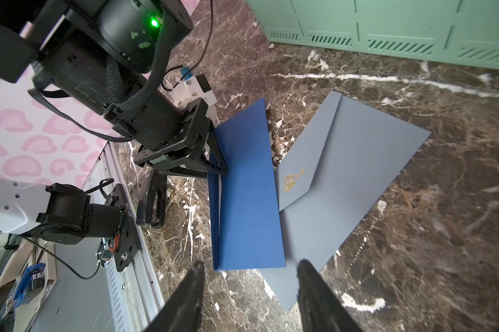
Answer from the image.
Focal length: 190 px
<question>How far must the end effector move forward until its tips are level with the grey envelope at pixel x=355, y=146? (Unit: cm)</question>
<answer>13.4 centimeters in the pointing direction.</answer>
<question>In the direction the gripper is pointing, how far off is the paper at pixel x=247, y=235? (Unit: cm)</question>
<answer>Around 11.9 centimeters forward.</answer>
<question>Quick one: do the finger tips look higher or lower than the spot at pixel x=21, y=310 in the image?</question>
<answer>In the image, the finger tips appear higher than the spot at pixel x=21, y=310.</answer>
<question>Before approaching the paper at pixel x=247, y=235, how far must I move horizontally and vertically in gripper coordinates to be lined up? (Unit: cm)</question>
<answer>Go 0.5 centimeters left and 10.2 centimeters down.</answer>
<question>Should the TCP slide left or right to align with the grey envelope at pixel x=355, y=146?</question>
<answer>That's right.</answer>
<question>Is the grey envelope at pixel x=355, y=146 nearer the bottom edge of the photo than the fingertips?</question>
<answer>No.</answer>
